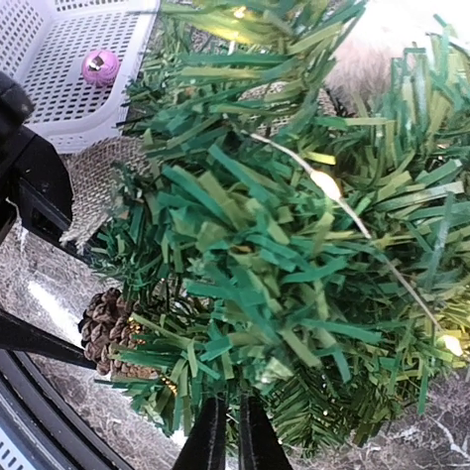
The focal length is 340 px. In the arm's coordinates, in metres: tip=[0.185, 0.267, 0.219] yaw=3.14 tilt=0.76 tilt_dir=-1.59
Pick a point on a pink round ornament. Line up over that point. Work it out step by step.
Pink round ornament: pixel (99, 68)
Going straight down, the gripper lands at: (229, 367)
Error right in the image ≈ -0.153 m
Error up in the image ≈ 0.318 m
Image right, in the arm's axes = (cos(yaw), sin(yaw)) = (cos(3.14), sin(3.14)) = (-1.000, 0.002)
Image up, in the arm's axes = (-sin(yaw), cos(yaw)) = (-0.002, -1.000)
Move = error right × image right + error up × image up = -0.153 × (-1.000, 0.002) + 0.318 × (-0.002, -1.000) = (0.152, -0.318) m
New position = tip + move = (0.185, 0.267) + (0.152, -0.318) = (0.337, -0.051) m
Distance to move = √(0.152² + (-0.318)²) = 0.352 m
Lined up before moving (within 0.02 m)? 0.352 ≥ 0.02, so no
